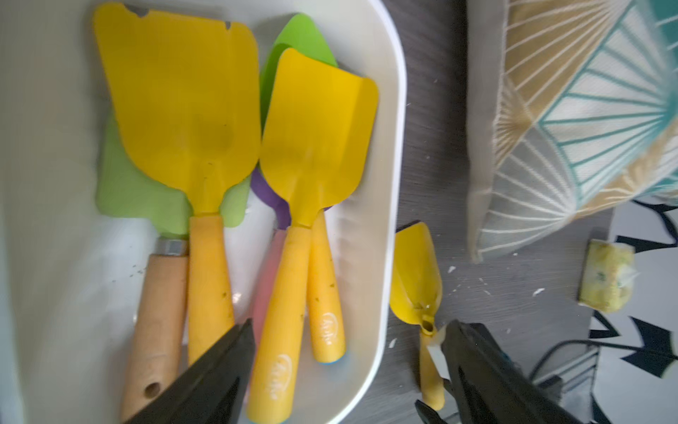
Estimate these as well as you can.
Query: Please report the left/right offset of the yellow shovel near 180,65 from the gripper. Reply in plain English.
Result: Probably 8.4 centimetres left.
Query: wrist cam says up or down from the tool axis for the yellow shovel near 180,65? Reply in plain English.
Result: Move the hand up.
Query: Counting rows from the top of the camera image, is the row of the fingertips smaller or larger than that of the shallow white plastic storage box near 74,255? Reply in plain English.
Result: The row number is larger for the fingertips.
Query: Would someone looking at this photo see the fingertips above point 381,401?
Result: Yes.
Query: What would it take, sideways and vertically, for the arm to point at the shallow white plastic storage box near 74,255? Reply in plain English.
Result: Go 14.0 centimetres left and 1.1 centimetres up.
